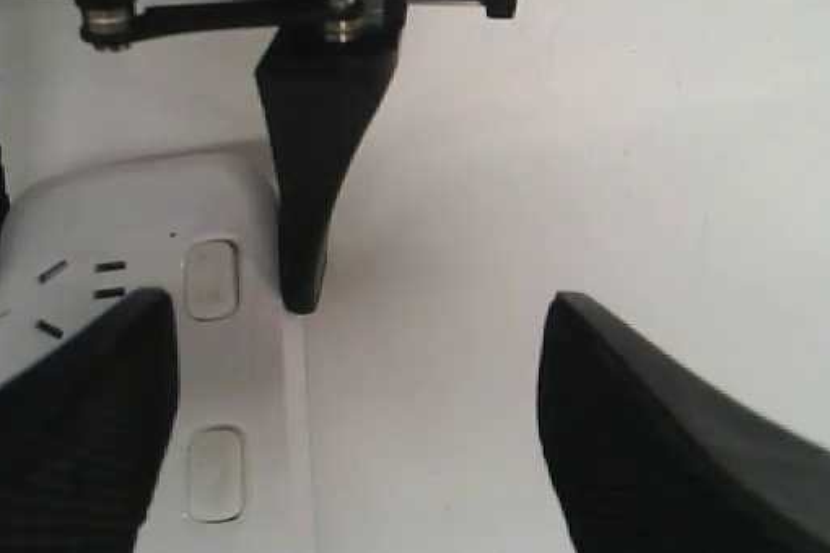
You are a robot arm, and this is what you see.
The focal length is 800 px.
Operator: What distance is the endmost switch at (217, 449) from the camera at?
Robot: ~7.0 inches
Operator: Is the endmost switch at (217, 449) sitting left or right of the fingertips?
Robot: Left
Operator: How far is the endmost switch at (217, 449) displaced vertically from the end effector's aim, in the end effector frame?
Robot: 1.8 inches down
